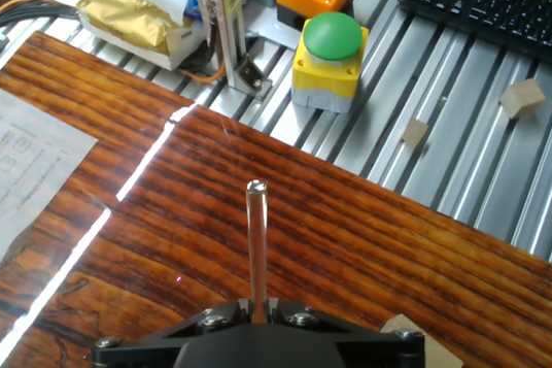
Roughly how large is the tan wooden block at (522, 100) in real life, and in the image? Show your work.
True size ~ 3.9 cm
Opposite edges: (514, 85), (531, 114)
Size in the image = sqrt((531 - 514)**2 + (114 - 85)**2) = 34 px
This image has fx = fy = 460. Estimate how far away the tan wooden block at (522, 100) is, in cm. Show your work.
Distance from the camera = focal length * true size / size in the image = 460 * 3.9 / 34 = 52.8 cm
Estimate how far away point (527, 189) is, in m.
0.492
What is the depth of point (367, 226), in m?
0.476
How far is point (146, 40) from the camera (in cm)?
51.0
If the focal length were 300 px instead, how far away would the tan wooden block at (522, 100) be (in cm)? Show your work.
Distance from the camera = focal length * true size / size in the image = 300 * 3.9 / 34 = 34.4 cm
